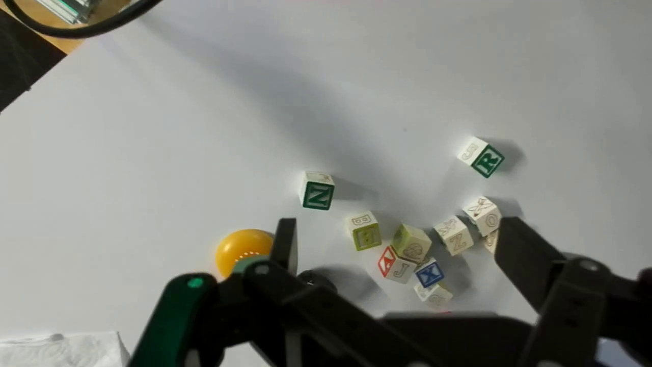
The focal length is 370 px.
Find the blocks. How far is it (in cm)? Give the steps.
Pixel: (413, 241)
Opposite edges: (394, 236), (428, 252)
Span in the image = √((428 - 394)² + (252 - 236)²) = 38 px
True span ≈ 4.3 cm
Depth = focal length · true span / span in the image = 370 · 4.3 / 38 = 41.9 cm
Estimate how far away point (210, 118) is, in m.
0.360
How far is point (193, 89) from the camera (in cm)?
34.7
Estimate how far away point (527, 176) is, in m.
0.454
